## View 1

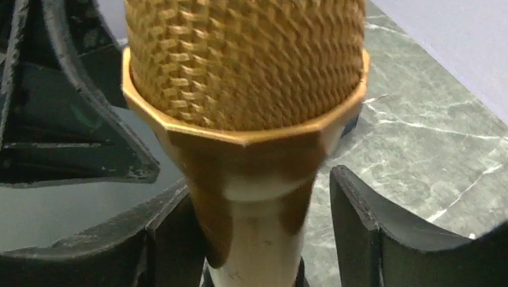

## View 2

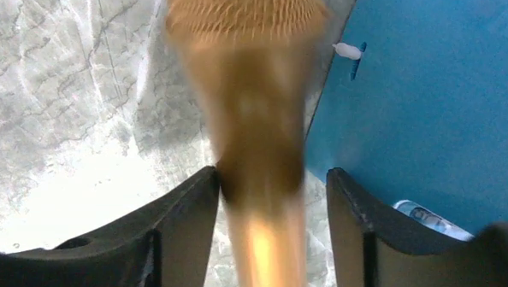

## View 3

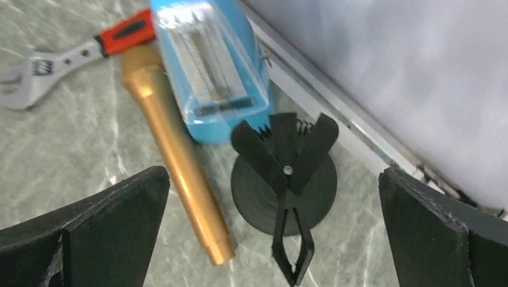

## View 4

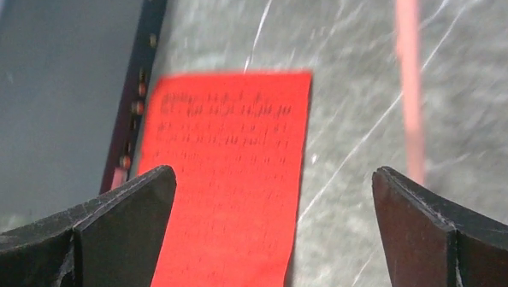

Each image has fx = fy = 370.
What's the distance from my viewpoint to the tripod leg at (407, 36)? ~0.234 meters
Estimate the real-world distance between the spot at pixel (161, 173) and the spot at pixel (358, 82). ~0.288 meters
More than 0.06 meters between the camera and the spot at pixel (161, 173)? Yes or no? yes
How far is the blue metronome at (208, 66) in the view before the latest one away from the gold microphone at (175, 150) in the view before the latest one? ~0.127 meters
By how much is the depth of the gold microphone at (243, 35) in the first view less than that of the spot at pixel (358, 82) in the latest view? 0.318 meters
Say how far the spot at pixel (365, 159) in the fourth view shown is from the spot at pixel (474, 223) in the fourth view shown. ~0.285 meters
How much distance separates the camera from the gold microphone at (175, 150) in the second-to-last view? ~0.375 meters
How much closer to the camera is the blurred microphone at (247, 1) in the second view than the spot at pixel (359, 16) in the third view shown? 0.162 meters
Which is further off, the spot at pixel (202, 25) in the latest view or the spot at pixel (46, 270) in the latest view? the spot at pixel (202, 25) in the latest view
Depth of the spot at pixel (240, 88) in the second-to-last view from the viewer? ~0.316 meters
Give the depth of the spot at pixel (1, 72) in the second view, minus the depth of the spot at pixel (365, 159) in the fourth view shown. -0.217 meters
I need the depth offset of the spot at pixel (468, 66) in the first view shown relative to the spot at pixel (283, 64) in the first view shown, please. ~0.451 meters
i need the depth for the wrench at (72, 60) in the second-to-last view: ~0.424 meters
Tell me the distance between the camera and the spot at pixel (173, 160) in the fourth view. ~0.453 meters
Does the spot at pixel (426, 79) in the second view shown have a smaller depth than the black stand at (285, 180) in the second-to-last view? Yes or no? yes
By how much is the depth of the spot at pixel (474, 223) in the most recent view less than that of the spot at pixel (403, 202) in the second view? 0.043 meters
